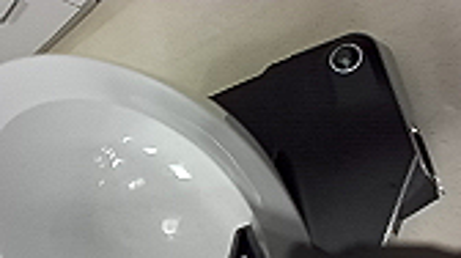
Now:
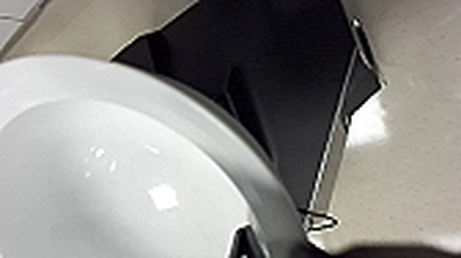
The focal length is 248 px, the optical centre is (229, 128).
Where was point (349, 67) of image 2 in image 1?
[408, 176]
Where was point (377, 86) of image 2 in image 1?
[434, 196]
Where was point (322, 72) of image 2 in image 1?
[376, 173]
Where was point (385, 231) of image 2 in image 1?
out of view
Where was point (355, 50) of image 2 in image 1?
[415, 159]
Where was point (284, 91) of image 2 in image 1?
[331, 184]
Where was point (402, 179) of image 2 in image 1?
out of view
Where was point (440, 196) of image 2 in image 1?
out of view
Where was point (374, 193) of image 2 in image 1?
out of view
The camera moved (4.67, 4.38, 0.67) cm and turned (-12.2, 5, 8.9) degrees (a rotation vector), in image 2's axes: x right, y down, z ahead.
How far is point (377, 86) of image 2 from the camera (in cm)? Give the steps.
Same point in image 1: (434, 196)
Lens distortion: small
Corrected for the turn = (434, 196) rotated by (12.2, -5, -8.9) degrees = (400, 111)
Shift in y = 111 - 86 = 25 px
Pixels from centre = 111 - 128 = -17 px
Depth = (focal length * move down - pixels from centre * move ahead) / shift = (248 * 4.38 - (-17) * 0.67) / 25 = (1086.24 - (-11.39)) / 25 = 1097.63 / 25 = 43.9 cm
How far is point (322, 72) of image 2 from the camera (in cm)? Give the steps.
Same point in image 1: (376, 173)
Lens distortion: small
Corrected for the turn = (376, 173) rotated by (12.2, -5, -8.9) degrees = (348, 99)
Shift in y = 99 - 72 = 27 px
Pixels from centre = 99 - 128 = -29 px
Depth = (focal length * move down - pixels from centre * move ahead) / shift = (248 * 4.38 - (-29) * 0.67) / 27 = (1086.24 - (-19.43)) / 27 = 1105.67 / 27 = 41.0 cm
